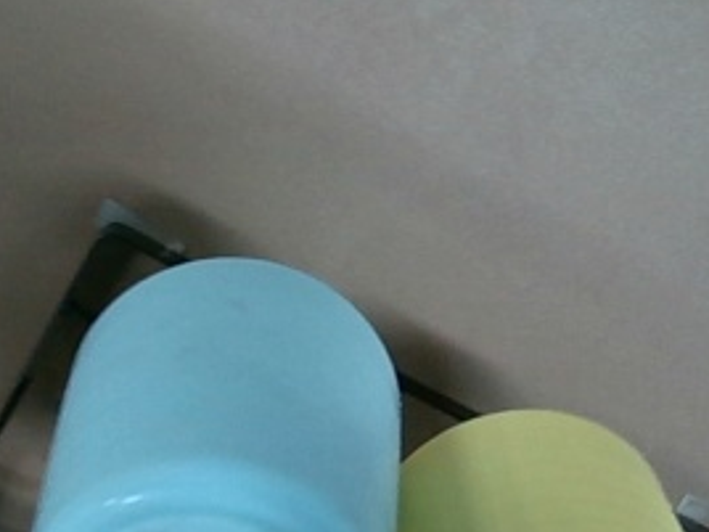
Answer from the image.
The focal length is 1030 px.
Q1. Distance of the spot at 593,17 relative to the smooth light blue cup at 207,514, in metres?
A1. 0.199 m

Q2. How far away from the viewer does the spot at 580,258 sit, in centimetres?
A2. 32.0 cm

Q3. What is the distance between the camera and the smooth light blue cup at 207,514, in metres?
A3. 0.166 m

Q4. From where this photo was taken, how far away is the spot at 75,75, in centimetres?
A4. 28.7 cm

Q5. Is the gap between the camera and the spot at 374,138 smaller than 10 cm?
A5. No

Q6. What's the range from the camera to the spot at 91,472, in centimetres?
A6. 17.2 cm

